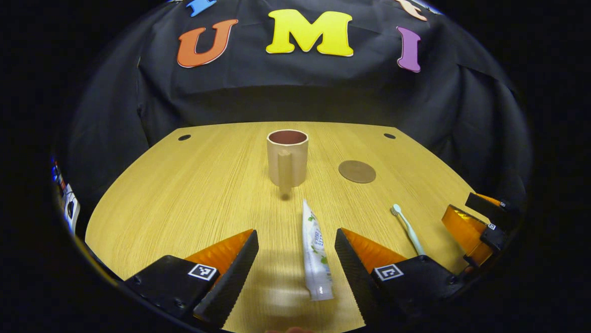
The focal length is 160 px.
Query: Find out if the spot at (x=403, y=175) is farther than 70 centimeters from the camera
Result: no
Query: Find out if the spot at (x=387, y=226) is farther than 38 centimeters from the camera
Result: no
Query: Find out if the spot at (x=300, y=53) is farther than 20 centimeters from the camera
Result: yes
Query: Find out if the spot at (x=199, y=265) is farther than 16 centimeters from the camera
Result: no
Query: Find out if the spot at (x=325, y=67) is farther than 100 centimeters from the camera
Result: no
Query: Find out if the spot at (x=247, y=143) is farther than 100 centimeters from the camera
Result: no
